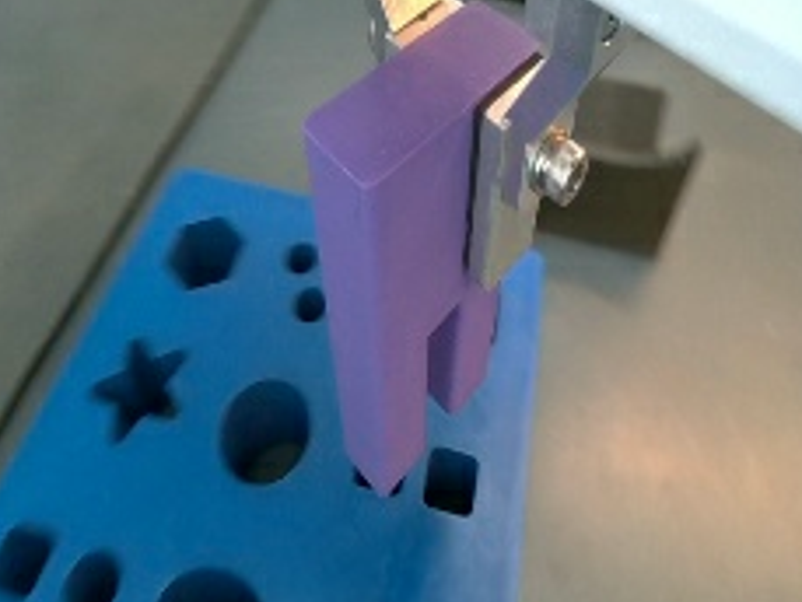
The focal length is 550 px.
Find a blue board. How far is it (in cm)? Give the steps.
Pixel: (145, 523)
Edge pixels: (17, 458), (523, 500)
Apparent size = sqrt((523 - 17)**2 + (500 - 458)**2) = 508 px
Real size ~ 23.2 cm
Distance from the camera = focal length * real size / apparent size = 550 * 23.2 / 508 = 25.1 cm
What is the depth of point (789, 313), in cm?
37.2
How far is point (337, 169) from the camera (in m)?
0.11
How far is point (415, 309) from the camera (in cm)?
14.3
